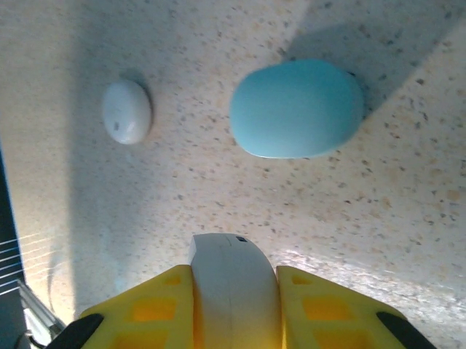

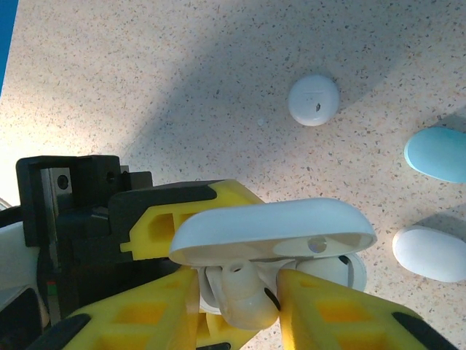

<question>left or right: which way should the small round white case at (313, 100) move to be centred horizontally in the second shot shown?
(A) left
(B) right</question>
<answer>(A)</answer>
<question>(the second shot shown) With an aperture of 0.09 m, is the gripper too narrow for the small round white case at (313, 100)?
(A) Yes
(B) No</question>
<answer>(B)</answer>
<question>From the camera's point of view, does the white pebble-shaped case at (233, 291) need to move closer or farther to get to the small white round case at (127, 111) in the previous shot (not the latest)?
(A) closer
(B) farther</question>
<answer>(B)</answer>
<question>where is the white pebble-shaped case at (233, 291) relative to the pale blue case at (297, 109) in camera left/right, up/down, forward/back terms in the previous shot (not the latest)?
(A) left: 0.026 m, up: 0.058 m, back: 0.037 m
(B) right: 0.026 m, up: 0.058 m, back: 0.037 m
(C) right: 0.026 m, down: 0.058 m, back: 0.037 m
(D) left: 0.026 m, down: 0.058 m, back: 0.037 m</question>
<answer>(D)</answer>
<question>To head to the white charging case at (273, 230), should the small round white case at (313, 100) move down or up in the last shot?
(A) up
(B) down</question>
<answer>(B)</answer>
